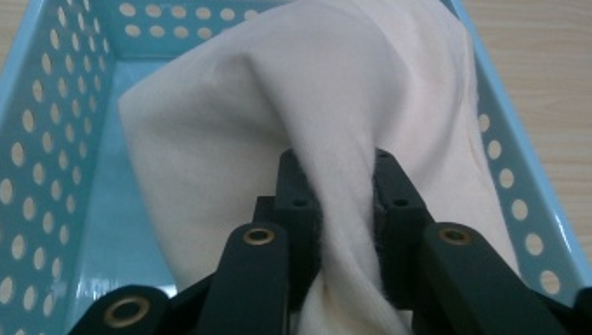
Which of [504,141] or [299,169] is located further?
[504,141]

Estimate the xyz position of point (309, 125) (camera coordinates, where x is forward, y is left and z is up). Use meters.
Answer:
(0.096, -0.004, 0.011)

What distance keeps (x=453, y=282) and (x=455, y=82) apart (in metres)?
0.13

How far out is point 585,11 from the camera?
37.5cm

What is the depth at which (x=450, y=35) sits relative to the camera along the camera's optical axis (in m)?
0.18

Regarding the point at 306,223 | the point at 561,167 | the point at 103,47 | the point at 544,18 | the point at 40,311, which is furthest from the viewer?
the point at 544,18

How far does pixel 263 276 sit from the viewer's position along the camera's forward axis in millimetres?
62

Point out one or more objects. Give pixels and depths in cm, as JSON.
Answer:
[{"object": "cloth", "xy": [337, 118], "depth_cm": 9.9}]

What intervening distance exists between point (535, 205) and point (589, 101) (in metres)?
0.22

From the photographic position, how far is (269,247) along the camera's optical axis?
2.75 inches

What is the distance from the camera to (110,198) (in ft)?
0.67

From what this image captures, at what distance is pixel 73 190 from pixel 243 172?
0.339ft

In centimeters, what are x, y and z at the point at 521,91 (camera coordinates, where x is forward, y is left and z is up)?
(30.1, -18.3, 6.2)

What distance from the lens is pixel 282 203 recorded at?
0.266 ft

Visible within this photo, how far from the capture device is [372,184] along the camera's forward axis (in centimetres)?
9.1

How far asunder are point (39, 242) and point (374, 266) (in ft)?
0.46

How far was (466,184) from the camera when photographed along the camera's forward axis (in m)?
0.16

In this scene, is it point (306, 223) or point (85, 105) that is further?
point (85, 105)
